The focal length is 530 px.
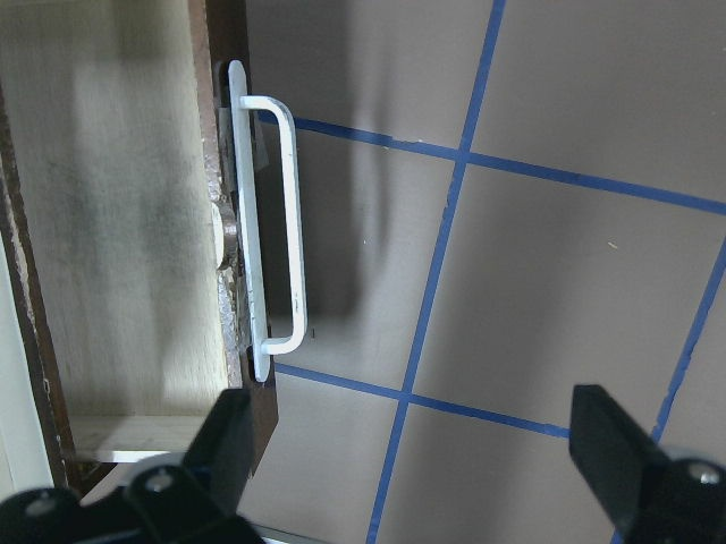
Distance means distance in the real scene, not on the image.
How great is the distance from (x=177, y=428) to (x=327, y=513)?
0.795 ft

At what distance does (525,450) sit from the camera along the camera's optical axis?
519 mm

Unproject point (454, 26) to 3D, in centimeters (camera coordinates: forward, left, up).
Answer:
(43.7, -6.7, 20.0)

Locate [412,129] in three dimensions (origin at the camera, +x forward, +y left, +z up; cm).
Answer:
(46.0, -3.5, 12.1)

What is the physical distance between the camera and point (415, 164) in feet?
1.530

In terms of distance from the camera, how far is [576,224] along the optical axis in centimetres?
46.3

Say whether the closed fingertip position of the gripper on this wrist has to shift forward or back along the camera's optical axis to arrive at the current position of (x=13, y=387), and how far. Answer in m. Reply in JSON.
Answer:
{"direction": "forward", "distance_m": 0.145}

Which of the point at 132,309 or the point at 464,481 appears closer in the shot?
the point at 132,309

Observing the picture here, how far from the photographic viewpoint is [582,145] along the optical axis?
0.447 meters

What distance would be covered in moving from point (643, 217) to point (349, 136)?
263 mm

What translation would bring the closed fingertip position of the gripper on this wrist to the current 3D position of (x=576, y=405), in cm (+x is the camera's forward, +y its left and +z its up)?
(-1.9, -4.3, 0.3)

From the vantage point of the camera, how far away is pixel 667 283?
466mm

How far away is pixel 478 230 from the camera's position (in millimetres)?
474

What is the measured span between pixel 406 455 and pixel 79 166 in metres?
0.389

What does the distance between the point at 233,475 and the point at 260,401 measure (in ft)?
0.813

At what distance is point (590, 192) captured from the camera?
1.494ft

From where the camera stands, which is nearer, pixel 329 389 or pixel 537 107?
pixel 537 107

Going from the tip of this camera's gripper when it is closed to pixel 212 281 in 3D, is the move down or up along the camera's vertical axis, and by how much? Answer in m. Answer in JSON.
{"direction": "up", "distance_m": 0.030}

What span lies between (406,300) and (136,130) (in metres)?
0.266

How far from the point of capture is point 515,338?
49.4cm

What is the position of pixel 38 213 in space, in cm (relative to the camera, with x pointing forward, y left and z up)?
(37.9, 23.9, 4.0)

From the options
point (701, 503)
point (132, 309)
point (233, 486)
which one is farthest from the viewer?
point (132, 309)

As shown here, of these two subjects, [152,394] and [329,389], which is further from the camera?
[329,389]

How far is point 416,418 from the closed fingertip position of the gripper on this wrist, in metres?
0.382

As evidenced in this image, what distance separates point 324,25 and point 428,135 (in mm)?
127

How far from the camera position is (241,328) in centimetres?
32.6

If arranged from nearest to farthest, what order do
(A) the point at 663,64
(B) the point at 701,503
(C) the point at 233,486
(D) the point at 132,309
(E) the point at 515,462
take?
1. (B) the point at 701,503
2. (C) the point at 233,486
3. (D) the point at 132,309
4. (A) the point at 663,64
5. (E) the point at 515,462
